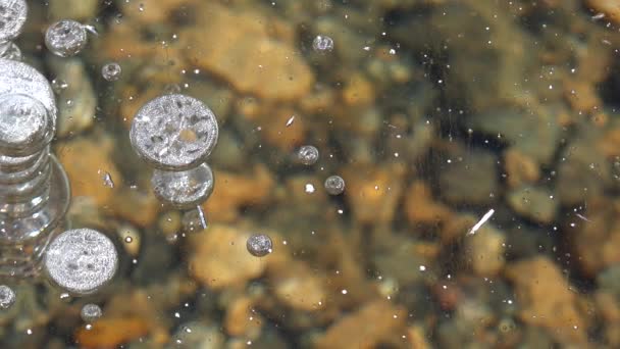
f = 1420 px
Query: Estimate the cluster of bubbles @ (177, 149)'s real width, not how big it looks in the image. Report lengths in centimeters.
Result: About 4.2 cm.
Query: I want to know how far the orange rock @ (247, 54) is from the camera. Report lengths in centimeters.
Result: About 83.0 cm.
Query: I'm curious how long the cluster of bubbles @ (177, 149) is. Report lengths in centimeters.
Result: About 7.2 cm.
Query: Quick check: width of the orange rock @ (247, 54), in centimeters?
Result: About 4.3 cm.
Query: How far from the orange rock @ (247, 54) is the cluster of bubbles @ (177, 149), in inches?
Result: About 3.9 in.
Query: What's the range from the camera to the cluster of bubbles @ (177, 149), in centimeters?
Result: About 75.7 cm.
